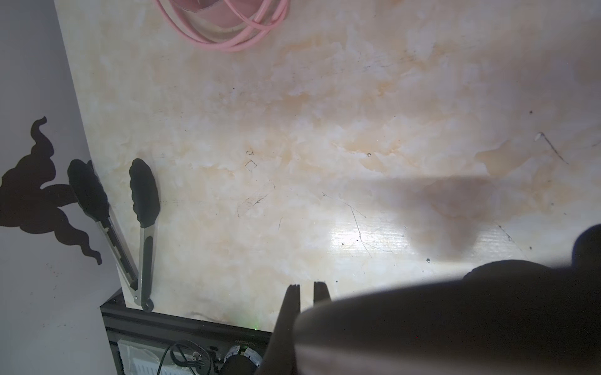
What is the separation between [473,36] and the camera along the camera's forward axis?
0.187 metres

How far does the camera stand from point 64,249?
36.0 cm

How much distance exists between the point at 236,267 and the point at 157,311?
0.192 metres

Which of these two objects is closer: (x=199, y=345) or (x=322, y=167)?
(x=322, y=167)

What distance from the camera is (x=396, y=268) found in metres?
0.240

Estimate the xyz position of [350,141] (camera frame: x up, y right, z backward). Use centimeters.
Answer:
(3.8, 5.1, -22.9)

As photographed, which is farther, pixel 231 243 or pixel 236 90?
pixel 231 243

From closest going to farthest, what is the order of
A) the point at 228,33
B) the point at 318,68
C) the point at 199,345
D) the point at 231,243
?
the point at 318,68 < the point at 228,33 < the point at 231,243 < the point at 199,345

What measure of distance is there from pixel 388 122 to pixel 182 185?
28.3 centimetres

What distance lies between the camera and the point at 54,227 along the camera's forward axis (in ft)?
1.149

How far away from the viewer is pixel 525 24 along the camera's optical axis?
176 mm

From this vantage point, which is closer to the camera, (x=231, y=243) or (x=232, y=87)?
(x=232, y=87)

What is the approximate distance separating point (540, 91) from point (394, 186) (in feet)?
0.458

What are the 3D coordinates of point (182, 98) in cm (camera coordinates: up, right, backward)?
(9.8, -16.0, -27.6)

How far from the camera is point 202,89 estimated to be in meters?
0.266

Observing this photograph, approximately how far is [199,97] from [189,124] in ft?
0.121

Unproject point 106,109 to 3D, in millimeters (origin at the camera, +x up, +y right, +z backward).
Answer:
(96, -296, -314)

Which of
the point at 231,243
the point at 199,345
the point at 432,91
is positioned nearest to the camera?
the point at 432,91

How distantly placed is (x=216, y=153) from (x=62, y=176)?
1.024 feet

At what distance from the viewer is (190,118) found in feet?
0.913

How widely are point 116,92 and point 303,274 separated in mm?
359

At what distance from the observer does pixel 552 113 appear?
0.181 meters

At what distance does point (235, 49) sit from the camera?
0.244m
